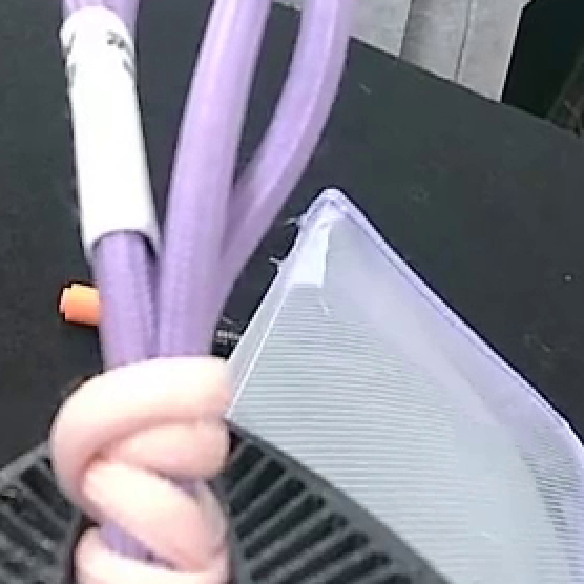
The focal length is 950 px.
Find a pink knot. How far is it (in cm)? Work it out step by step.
Position in the image: (139, 484)
Opposite edges: (77, 566), (228, 565)
Apparent size = √((228 − 77)² + (566 − 565)²) = 151 px
True size ≈ 1.6 cm
Depth = focal length × true size ÷ apparent size = 950 × 1.6 ÷ 151 = 10.1 cm
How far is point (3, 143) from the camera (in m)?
0.355
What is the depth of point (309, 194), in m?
0.369
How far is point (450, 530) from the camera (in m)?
0.275
